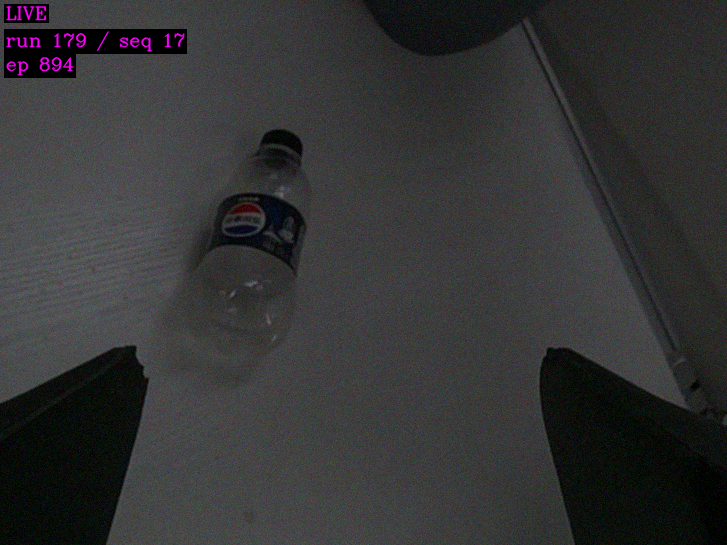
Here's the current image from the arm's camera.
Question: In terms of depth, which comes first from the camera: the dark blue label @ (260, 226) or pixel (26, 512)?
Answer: Pixel (26, 512) is closer.

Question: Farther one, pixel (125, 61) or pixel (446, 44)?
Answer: It would be pixel (446, 44).

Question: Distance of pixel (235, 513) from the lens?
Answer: 38.2 centimetres, roughly.

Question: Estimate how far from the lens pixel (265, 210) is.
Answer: I'd estimate 39.5 centimetres.

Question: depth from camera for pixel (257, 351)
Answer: I'd estimate 38.6 centimetres.

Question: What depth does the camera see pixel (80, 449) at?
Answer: 11.6 centimetres from the camera.

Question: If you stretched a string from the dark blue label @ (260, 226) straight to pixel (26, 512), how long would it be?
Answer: I get 29.7 centimetres.

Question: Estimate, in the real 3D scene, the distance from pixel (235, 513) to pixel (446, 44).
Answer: About 43.8 centimetres apart.

